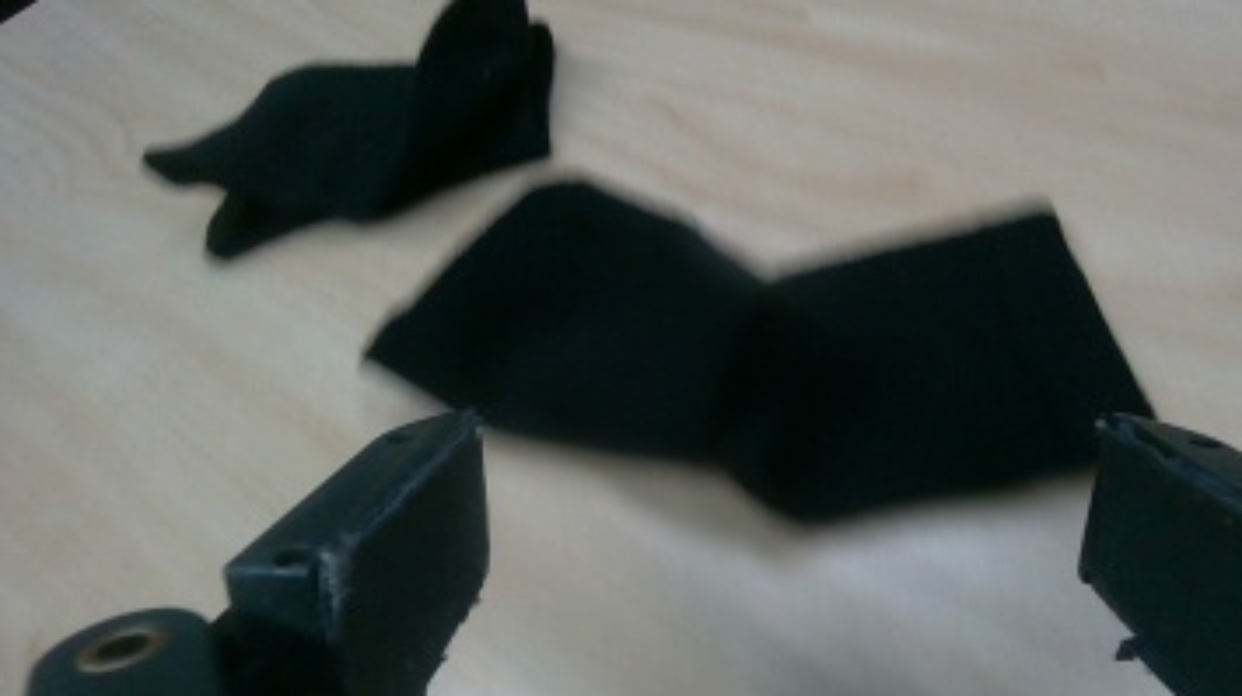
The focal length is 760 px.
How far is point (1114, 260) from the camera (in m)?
0.182
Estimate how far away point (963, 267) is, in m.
0.187
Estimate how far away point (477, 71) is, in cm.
23.2
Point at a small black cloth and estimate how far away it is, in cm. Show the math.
Pixel: (351, 138)
Opposite edges: (222, 184), (552, 58)
Span in pixels = sqrt((552 - 222)**2 + (184 - 58)**2) = 353 px
Real span ~ 11.5 cm
Distance from the camera = focal length * real span / span in pixels = 760 * 11.5 / 353 = 24.8 cm
